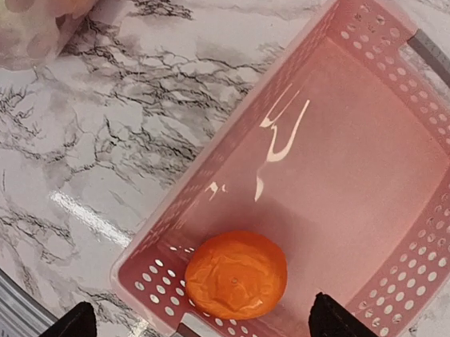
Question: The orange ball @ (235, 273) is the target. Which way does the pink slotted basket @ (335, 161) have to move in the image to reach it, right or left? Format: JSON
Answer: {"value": "left"}

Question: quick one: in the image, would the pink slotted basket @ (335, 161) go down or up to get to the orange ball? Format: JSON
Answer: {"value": "down"}

